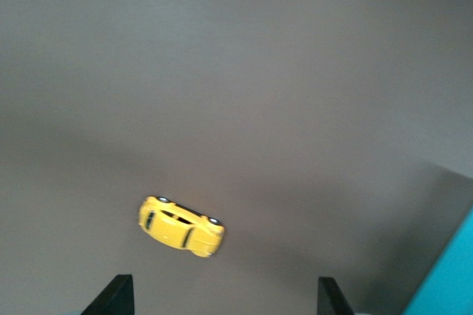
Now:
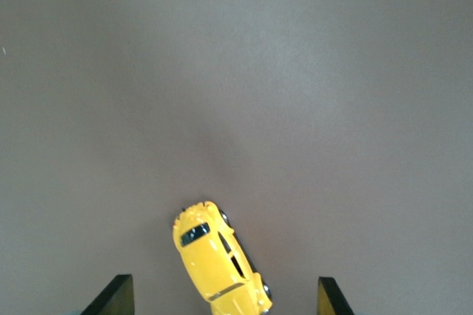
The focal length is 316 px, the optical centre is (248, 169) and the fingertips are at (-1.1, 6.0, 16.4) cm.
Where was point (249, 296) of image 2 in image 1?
[203, 231]
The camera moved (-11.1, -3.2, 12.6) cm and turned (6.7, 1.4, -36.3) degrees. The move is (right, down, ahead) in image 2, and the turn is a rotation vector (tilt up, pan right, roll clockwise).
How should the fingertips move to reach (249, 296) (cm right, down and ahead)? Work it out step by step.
In image 1: (203, 231)
Lens distortion: small
Corrected for the turn = (203, 231) rotated by (-6.7, -1.4, 36.3) degrees = (154, 226)
Shift in x = 154 - 249 = -95 px
Pixels from centre = 154 - 248 = -94 px
Depth = (focal length * move right - pixels from centre * move ahead) / shift = (316 * (-11.1) - (-94) * 12.6) / (-95) = (-3507.6 - (-1184.4)) / (-95) = -2323.2 / (-95) = 24.5 cm
Right of the camera ≈ 0.0 cm
Down from the camera ≈ 10.0 cm
Offset = (right, down, depth) - fingertips = (0.0, 10.0, 24.5) - (-1.1, 6.0, 16.4) = (1.1, 4.0, 8.1) cm
Would closing now pinch that exact spot? no
